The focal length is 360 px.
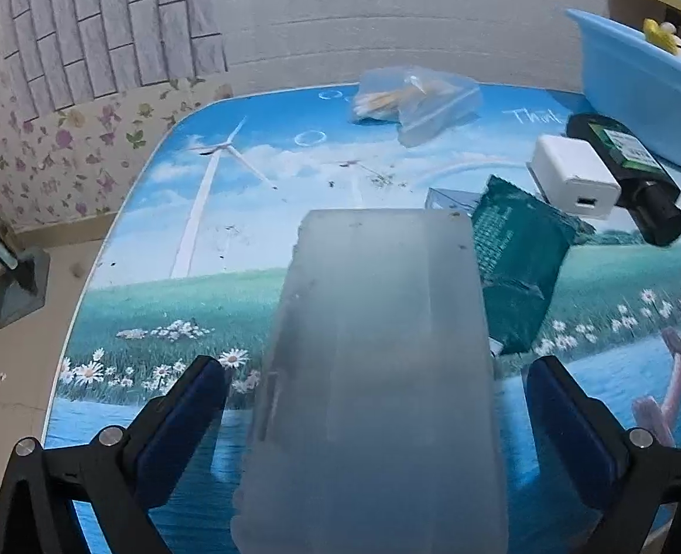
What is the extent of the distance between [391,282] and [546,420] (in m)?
0.060

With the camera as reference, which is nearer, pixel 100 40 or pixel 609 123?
pixel 609 123

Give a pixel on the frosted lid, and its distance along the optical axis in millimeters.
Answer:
[378,361], 84 millimeters

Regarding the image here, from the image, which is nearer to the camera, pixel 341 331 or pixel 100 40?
pixel 341 331

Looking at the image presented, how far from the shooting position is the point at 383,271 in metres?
0.101

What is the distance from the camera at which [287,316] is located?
9.5cm

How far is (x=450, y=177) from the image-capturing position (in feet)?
0.601

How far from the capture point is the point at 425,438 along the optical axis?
2.83 inches

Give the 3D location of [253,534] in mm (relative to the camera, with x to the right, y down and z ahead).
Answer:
(-20, 54, 60)

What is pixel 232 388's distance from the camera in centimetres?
11.4

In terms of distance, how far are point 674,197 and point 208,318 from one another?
0.261m

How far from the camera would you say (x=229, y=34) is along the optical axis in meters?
0.589

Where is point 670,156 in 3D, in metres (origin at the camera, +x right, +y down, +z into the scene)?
(0.270, -0.096, 0.190)

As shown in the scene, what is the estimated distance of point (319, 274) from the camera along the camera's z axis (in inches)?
4.05

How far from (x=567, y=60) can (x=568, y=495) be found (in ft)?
3.045

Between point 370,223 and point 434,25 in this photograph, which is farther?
point 434,25

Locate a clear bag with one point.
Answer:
(419,109)

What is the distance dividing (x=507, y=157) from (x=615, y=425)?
0.180 meters

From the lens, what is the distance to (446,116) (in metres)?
0.208
